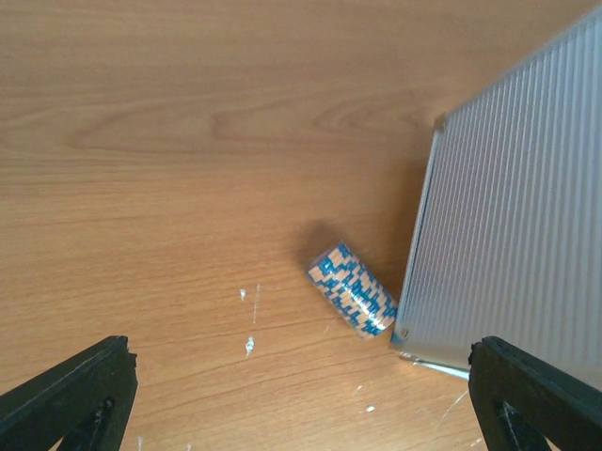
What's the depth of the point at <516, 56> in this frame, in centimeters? The depth is 43.7cm.
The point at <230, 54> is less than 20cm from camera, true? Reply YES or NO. NO
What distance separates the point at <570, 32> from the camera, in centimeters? Estimated at 21.4cm.
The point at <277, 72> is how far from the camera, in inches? I'd estimate 13.3in.
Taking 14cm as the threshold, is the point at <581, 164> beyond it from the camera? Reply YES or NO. YES
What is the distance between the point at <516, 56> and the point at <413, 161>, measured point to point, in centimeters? I get 22.1cm.
